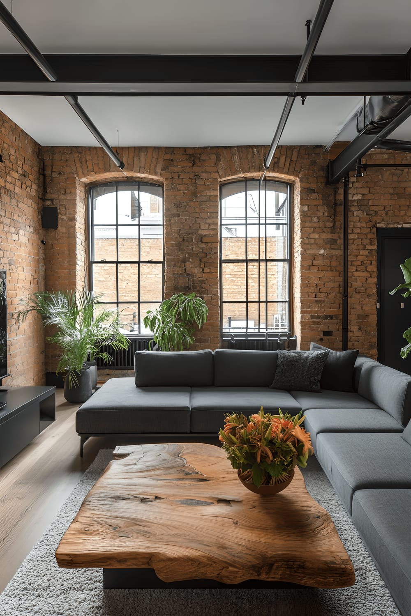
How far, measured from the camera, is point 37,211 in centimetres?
576

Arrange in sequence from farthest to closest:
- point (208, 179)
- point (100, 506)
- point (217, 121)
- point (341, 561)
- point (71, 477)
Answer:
point (208, 179)
point (217, 121)
point (71, 477)
point (100, 506)
point (341, 561)

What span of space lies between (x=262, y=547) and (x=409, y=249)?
5448 millimetres

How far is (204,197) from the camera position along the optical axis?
5977 millimetres

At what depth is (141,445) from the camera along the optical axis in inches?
101

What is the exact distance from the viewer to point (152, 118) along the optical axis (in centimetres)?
487

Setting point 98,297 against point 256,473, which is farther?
point 98,297

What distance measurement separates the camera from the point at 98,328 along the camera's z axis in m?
5.53

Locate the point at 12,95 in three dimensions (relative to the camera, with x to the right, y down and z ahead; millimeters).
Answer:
(-2027, -2230, 4191)

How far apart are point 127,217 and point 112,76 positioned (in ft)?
9.97

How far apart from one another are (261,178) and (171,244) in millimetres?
1732

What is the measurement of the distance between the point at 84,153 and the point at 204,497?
5446 mm

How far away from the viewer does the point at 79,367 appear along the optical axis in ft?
16.9

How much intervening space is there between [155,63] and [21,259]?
9.98ft

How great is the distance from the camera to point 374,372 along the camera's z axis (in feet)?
11.9

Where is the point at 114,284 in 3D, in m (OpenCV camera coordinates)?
(-1.45, -0.37, 6.42)

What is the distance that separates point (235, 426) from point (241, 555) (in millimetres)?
583

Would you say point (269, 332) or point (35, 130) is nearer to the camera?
point (35, 130)

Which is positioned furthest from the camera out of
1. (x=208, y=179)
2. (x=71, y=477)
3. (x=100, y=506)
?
(x=208, y=179)

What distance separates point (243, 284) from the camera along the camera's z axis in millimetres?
6328

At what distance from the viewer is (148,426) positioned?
3.36 meters

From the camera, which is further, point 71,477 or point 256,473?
point 71,477

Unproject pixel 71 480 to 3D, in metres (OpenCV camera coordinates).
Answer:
(-1.01, 1.30, 3.02)
